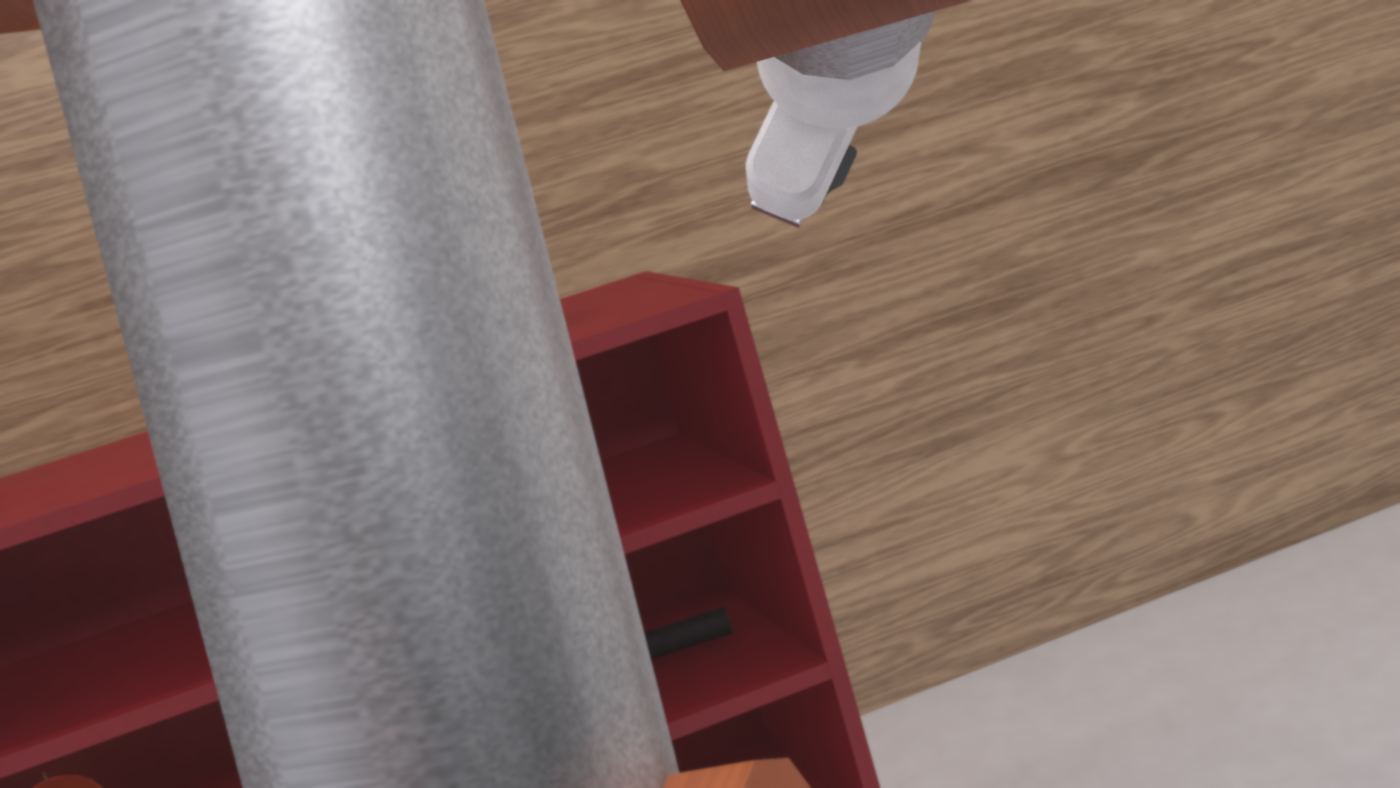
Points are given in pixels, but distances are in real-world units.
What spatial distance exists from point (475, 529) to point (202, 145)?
69mm

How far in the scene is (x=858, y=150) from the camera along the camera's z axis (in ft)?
8.164

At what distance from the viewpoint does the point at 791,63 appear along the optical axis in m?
0.596

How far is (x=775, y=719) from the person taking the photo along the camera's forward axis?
1694 mm

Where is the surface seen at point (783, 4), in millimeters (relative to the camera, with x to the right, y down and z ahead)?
(25, -115, 517)

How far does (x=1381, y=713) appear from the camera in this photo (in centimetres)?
214.0

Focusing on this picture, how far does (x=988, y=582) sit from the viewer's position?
2.619 meters

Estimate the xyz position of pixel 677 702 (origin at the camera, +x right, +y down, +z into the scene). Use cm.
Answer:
(-1.9, 25.4, 144.7)

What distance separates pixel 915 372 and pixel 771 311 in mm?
239

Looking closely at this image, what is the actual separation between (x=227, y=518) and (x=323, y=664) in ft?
0.087

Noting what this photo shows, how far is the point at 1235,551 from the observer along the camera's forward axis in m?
2.730

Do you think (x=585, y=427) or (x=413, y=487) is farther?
(x=585, y=427)

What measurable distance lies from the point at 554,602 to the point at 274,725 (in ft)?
0.151

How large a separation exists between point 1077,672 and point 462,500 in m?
2.357

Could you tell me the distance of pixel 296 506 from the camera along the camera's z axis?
0.850 ft

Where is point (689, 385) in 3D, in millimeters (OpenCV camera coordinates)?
(-9, -8, 1585)

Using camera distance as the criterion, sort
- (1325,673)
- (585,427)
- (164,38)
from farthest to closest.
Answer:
1. (1325,673)
2. (585,427)
3. (164,38)

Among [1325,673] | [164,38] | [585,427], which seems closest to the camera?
[164,38]

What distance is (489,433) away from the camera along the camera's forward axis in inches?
10.47

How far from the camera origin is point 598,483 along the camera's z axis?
0.291 meters

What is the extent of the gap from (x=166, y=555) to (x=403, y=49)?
4.569 feet

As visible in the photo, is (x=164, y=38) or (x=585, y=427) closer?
(x=164, y=38)

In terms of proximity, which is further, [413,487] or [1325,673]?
[1325,673]
